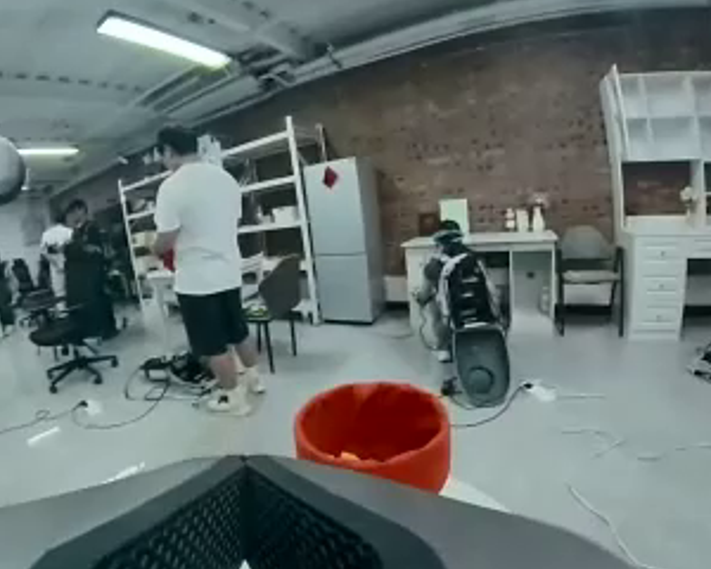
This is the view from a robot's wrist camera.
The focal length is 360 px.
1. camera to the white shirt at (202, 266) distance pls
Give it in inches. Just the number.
62.4
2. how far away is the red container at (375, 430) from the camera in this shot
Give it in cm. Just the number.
48.7
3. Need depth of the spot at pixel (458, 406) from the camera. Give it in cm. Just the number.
183.4
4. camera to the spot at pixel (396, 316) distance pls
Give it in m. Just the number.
3.335
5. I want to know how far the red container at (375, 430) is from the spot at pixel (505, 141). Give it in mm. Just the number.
3001
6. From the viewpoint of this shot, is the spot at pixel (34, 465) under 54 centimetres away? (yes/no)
No.
